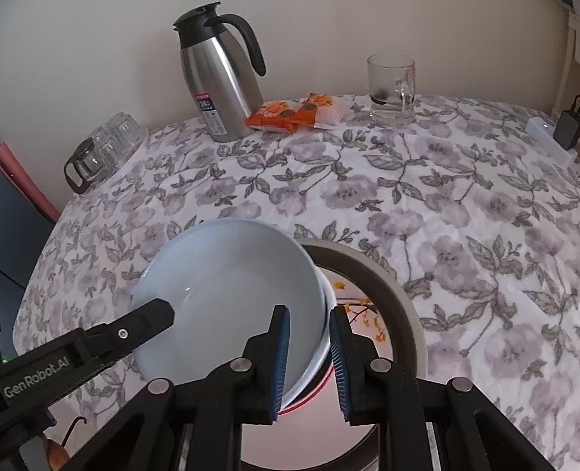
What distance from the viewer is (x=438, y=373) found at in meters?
0.204

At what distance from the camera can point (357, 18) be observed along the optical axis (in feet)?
1.285

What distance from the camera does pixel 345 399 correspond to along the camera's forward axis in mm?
67

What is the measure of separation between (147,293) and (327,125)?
391 millimetres

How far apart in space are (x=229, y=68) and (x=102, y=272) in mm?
424

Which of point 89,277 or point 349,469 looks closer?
point 349,469

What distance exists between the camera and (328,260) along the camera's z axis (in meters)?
0.240

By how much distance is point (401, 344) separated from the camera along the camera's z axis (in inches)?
7.02

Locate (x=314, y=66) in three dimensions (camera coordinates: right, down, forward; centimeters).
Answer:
(4.8, -36.5, 49.9)

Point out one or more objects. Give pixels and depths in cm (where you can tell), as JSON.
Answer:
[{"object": "steel thermos jug", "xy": [220, 78], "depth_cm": 40.8}, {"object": "glass mug", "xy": [390, 91]}, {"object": "floral tablecloth", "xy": [453, 205], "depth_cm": 30.1}]

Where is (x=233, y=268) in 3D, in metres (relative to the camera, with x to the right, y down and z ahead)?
(-0.036, 0.021, 0.168)

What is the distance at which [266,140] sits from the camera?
477 mm

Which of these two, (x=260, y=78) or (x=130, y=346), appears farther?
(x=260, y=78)

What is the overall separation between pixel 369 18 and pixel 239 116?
0.330 meters

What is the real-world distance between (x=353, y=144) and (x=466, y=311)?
0.298 m

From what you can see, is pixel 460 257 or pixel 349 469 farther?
pixel 460 257

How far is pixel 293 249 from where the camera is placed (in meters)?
0.147

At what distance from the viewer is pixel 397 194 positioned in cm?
33.3
